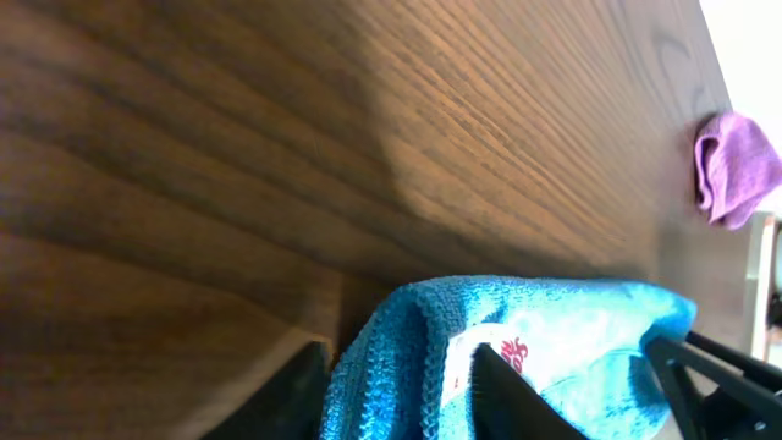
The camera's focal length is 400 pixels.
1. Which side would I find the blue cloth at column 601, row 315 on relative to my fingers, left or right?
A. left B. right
B.
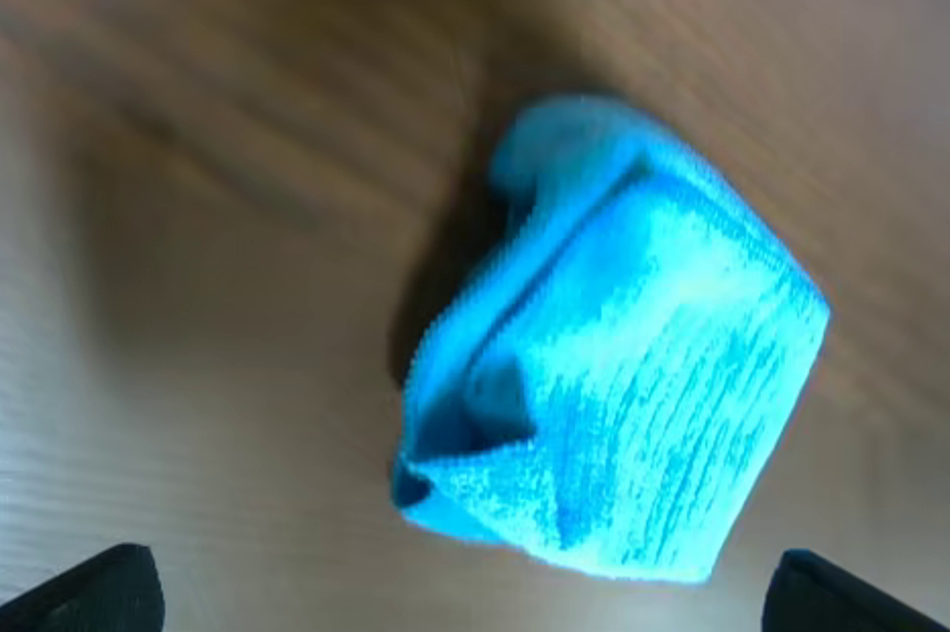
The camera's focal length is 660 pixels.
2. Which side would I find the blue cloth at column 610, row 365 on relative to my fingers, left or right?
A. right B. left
A.
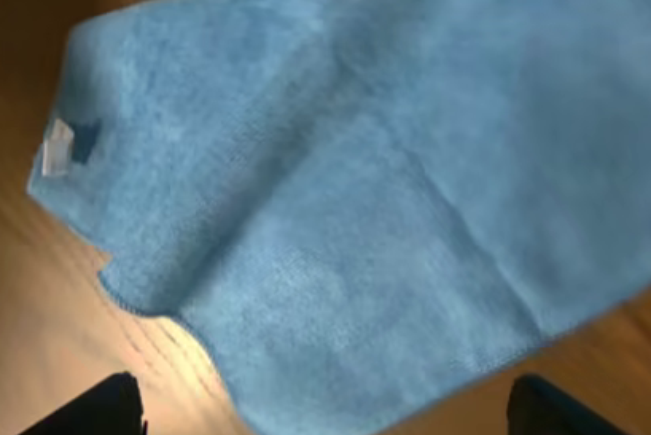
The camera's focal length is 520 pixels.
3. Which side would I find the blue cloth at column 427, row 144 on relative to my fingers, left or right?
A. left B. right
B.
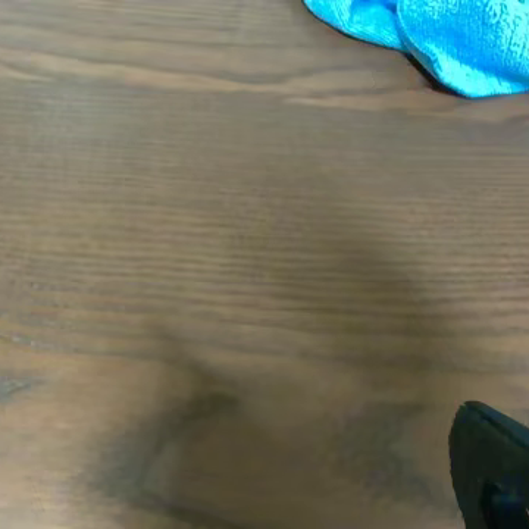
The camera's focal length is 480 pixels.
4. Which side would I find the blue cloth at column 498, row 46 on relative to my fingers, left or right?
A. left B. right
B.
